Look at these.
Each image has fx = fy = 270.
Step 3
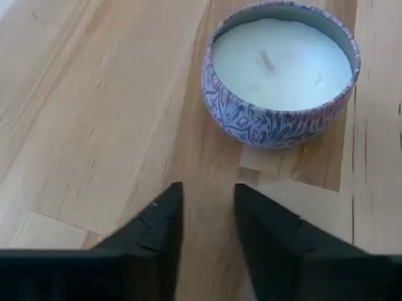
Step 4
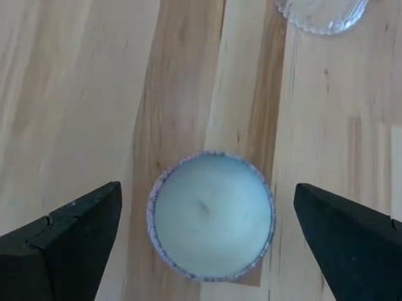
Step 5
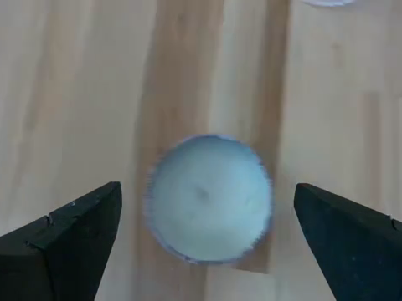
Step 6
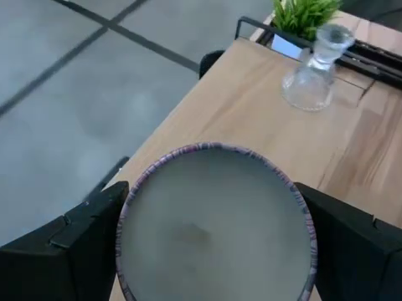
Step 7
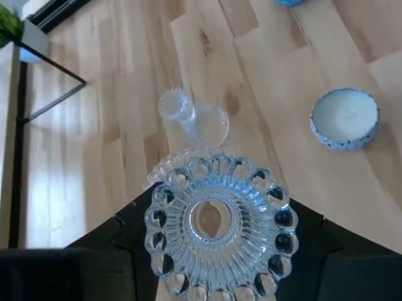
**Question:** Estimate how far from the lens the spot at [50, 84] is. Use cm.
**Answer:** about 59.1 cm

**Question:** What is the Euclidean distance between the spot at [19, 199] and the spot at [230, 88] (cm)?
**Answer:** about 47.4 cm

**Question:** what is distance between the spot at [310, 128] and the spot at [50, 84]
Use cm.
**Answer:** about 55.3 cm

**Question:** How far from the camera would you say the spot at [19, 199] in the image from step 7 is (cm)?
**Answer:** about 52.7 cm

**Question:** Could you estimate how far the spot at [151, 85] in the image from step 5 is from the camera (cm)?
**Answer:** about 16.9 cm

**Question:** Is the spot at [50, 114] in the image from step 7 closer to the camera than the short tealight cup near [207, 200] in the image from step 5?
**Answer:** no

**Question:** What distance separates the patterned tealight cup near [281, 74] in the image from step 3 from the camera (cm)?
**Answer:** about 11.9 cm

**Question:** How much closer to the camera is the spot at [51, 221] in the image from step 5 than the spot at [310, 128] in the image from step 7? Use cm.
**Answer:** 25.0 cm

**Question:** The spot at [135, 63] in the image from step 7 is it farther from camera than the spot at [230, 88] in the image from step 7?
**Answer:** yes

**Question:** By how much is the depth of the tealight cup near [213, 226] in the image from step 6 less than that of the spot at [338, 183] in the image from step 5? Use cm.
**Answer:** 7.7 cm

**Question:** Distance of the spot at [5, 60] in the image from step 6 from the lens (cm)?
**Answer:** about 172.3 cm

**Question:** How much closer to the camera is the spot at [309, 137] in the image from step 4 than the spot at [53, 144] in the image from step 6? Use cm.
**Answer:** 124.6 cm

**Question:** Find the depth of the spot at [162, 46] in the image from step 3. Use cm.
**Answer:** about 16.2 cm

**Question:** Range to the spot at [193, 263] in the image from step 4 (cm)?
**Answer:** about 12.5 cm

